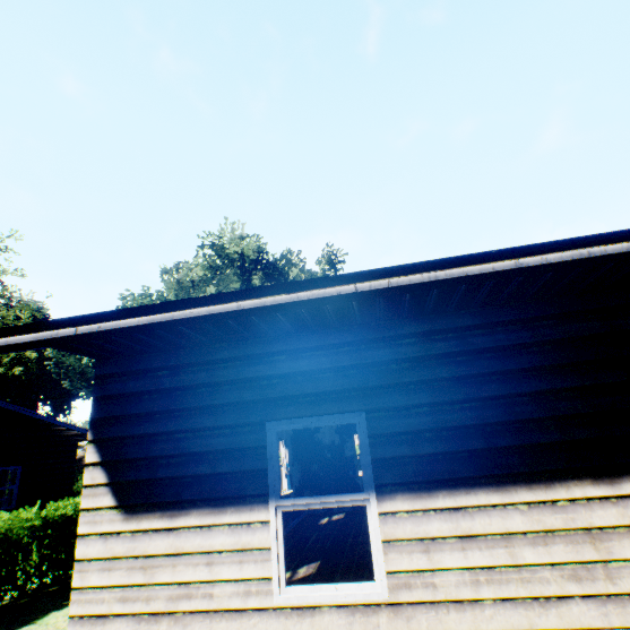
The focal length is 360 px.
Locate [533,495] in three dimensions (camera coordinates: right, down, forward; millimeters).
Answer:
(1943, 1614, 3153)

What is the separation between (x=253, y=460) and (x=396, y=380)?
1.67 meters

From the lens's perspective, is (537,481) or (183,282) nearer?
(537,481)

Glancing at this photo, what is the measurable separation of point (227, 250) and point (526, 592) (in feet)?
134

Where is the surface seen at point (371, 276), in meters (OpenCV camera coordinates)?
(0.43, -0.28, 2.72)

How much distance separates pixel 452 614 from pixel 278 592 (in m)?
1.52

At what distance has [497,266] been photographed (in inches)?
103

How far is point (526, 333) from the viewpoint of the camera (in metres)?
3.60

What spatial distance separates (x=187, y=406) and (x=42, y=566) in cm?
1070

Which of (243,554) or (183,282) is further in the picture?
(183,282)

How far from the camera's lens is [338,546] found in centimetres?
825

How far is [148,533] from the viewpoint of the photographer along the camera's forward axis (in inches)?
144

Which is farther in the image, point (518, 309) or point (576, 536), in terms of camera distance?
point (518, 309)

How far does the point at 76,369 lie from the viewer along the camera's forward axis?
3614cm

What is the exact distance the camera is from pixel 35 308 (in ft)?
188

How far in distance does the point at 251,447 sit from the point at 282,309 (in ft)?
5.45

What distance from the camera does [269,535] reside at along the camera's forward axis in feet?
11.3

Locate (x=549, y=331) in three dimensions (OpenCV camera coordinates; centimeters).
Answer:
(234, 18, 356)

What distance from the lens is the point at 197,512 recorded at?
363 centimetres

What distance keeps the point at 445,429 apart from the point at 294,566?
5744mm

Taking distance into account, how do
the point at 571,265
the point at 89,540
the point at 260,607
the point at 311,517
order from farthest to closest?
the point at 311,517, the point at 89,540, the point at 260,607, the point at 571,265

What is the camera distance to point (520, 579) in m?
2.98

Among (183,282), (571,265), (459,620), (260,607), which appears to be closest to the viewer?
(571,265)
